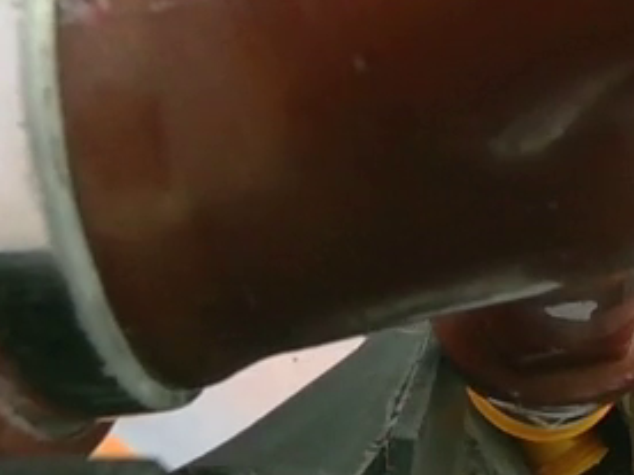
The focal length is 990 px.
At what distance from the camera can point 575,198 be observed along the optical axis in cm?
8.5

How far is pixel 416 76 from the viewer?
79 millimetres

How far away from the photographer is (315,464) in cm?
8.2

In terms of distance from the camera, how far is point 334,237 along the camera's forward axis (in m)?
0.089

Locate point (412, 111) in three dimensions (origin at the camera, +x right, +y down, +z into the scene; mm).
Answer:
(8, -10, 81)

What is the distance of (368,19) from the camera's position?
0.256 feet

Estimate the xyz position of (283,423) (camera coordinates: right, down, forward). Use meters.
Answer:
(-0.003, 0.017, 0.095)

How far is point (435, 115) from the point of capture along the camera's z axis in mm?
81

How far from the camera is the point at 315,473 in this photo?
0.080m

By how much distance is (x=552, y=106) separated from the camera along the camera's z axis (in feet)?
0.257

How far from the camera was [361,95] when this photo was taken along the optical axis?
0.081 metres
